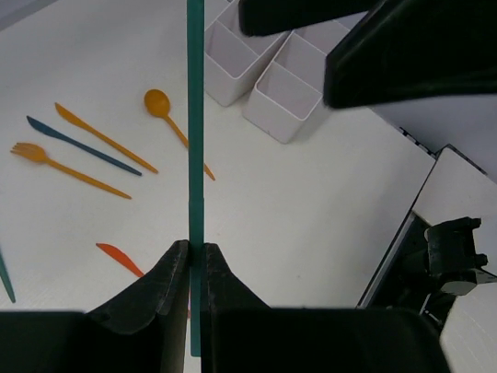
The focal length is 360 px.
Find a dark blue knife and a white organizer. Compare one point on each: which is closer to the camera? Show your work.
Dark blue knife: at (39, 125), depth ~ 51.7 cm
White organizer: at (285, 97), depth ~ 58.2 cm
Compare the depths: 51.7 < 58.2
Answer: dark blue knife
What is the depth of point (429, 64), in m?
0.079
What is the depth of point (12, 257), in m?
0.442
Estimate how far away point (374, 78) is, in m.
0.079
